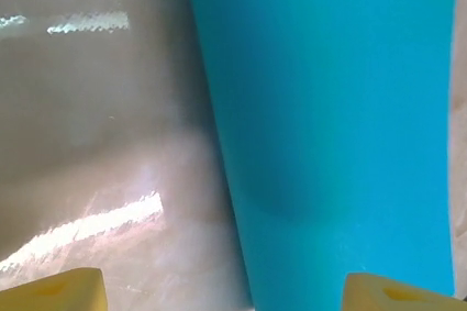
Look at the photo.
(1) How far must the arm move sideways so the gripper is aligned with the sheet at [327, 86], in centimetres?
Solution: 2.5 right
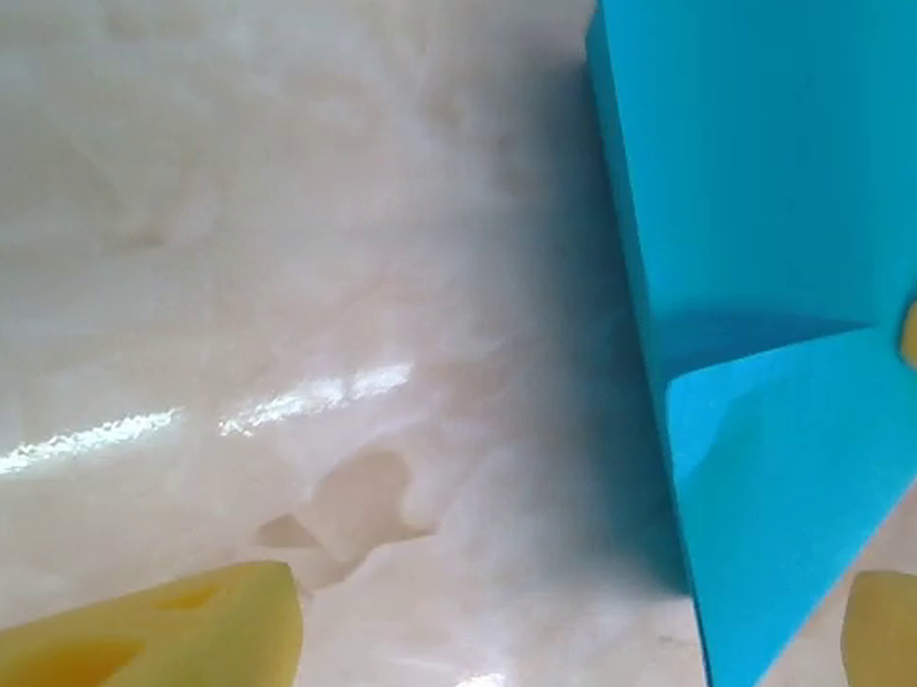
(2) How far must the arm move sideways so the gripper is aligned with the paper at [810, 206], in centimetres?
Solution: 5.3 right
